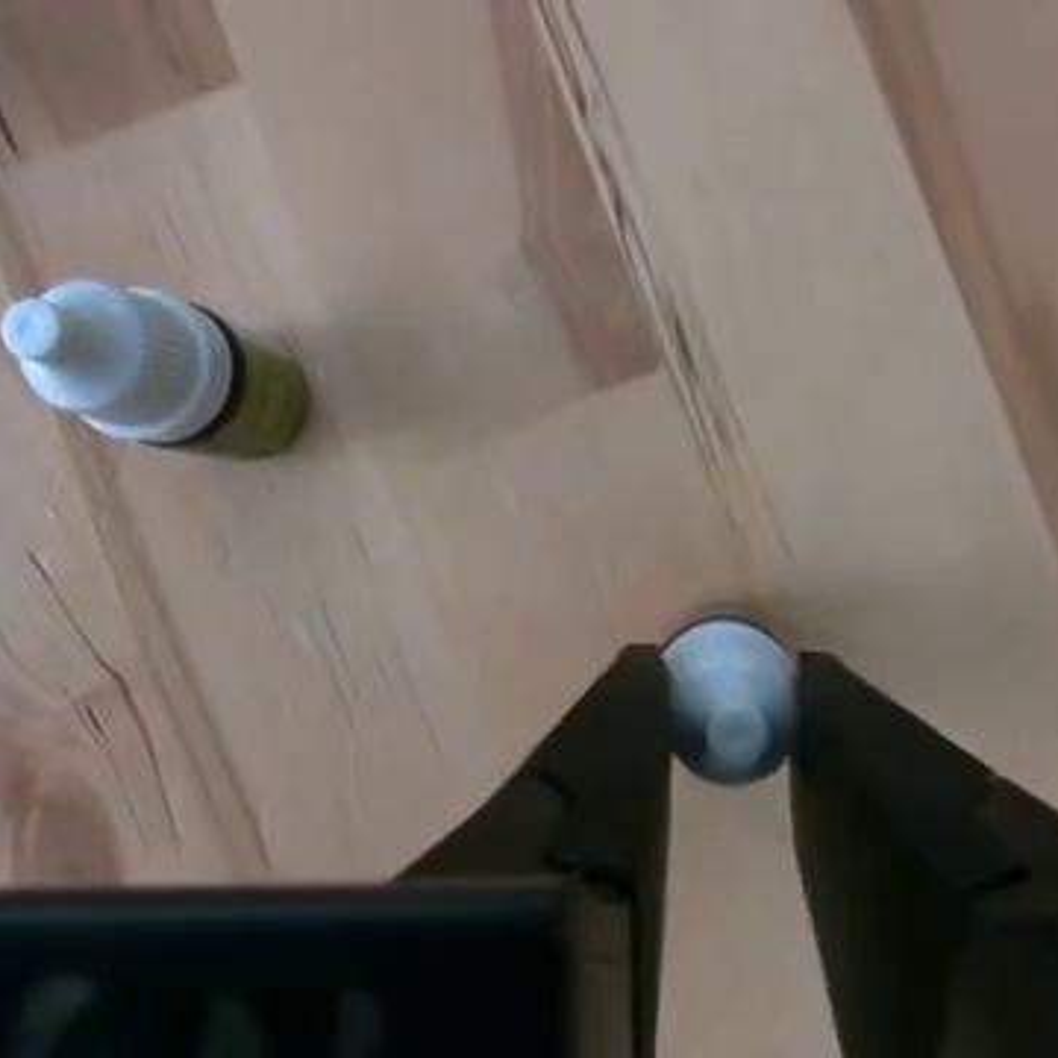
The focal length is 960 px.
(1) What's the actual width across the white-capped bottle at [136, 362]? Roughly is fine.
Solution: 2 cm
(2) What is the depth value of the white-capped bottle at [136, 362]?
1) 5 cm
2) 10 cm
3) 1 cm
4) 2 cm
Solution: 2) 10 cm
